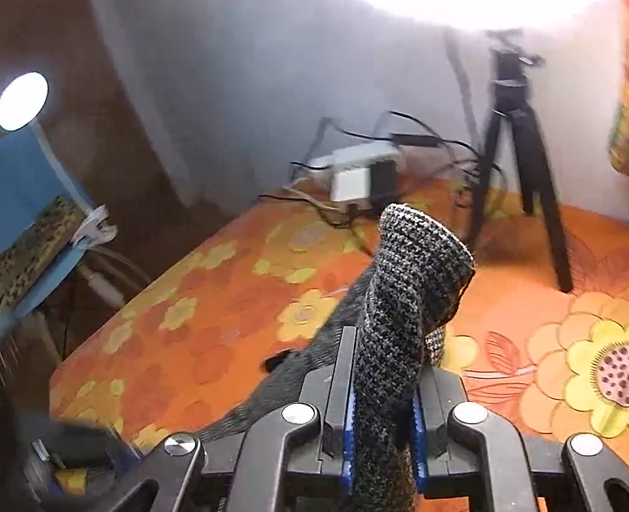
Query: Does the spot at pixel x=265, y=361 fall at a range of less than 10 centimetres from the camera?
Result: No
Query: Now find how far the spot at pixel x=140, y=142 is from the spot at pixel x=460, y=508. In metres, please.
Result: The distance is about 1.875 metres.
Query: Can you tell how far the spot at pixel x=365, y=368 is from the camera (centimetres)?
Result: Depth: 9.5 centimetres.
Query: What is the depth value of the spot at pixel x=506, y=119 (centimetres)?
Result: The camera is 25.0 centimetres from the spot at pixel x=506, y=119.
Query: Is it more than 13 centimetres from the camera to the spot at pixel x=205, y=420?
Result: Yes
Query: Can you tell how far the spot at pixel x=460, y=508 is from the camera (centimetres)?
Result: It's roughly 18.2 centimetres from the lens.
